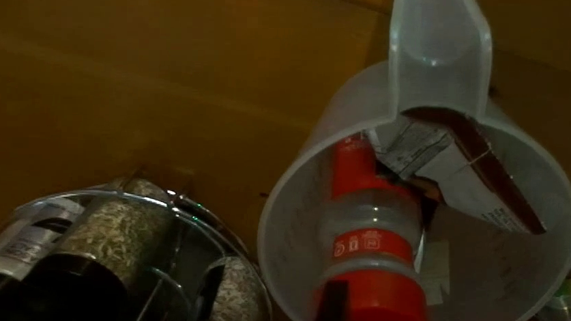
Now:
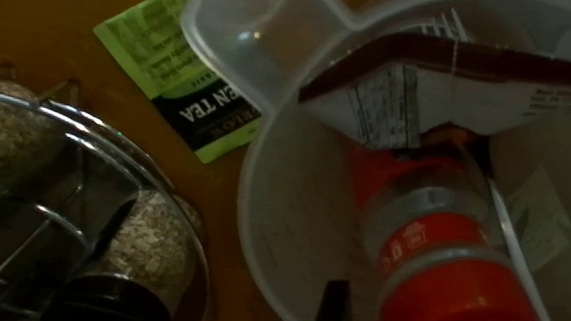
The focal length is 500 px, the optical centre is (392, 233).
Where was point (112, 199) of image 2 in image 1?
[201, 259]
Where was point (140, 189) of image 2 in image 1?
[224, 255]
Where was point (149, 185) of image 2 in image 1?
[231, 252]
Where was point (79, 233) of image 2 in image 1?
[181, 288]
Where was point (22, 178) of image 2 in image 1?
[153, 254]
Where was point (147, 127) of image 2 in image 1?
[232, 208]
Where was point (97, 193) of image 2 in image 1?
[191, 255]
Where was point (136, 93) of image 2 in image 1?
[228, 185]
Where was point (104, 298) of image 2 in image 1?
out of view
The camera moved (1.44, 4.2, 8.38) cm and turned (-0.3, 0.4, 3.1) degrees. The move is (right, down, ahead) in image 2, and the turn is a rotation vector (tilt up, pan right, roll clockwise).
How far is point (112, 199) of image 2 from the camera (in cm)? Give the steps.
Match in image 1: (201, 259)
Lens distortion: small
Without the rotation = (201, 259) rotated by (0.3, -0.4, -3.1) degrees = (199, 267)
Parallax in x = 199 - 112 = 87 px
Pixels from centre = 199 - 392 = -193 px
Depth = (focal length × move right - pixels from centre × move ahead) / parallax = (500 × 1.44 - (-193) × 8.38) / 87 = (720 - (-1617.34)) / 87 = 2337.34 / 87 = 26.9 cm
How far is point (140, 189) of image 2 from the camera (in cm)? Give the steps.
Match in image 1: (224, 255)
Lens distortion: small
Without the rotation = (224, 255) rotated by (0.3, -0.4, -3.1) degrees = (222, 262)
Parallax in x = 222 - 140 = 82 px
Pixels from centre = 222 - 392 = -170 px
Depth = (focal length × move right - pixels from centre × move ahead) / parallax = (500 × 1.44 - (-170) × 8.38) / 82 = (720 - (-1424.6)) / 82 = 2144.6 / 82 = 26.2 cm
